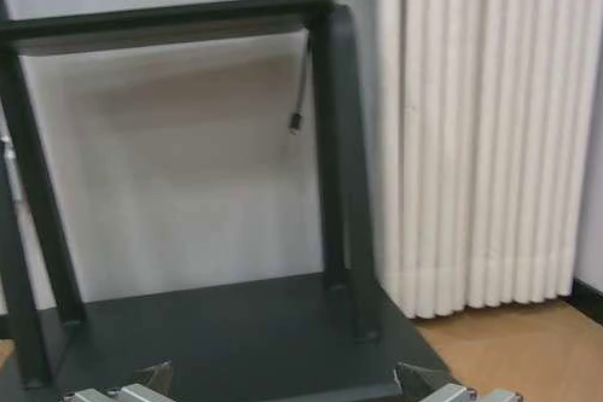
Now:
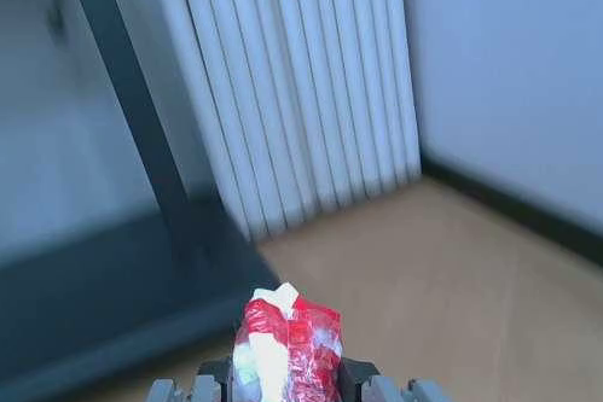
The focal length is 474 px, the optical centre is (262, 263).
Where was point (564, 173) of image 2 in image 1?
out of view
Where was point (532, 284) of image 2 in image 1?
out of view
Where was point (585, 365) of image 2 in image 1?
out of view
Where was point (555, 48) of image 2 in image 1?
out of view
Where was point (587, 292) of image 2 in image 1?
out of view
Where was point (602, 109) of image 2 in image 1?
out of view
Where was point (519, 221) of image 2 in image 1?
out of view
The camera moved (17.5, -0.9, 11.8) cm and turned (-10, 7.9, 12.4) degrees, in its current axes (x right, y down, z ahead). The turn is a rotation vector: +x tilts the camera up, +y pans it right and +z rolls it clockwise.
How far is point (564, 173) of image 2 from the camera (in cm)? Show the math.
In image 1: out of view, so can't triangulate
Depth by eye ~ 62.7 cm
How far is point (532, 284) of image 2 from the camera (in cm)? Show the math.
In image 1: out of view, so can't triangulate
Depth by eye ~ 59.0 cm
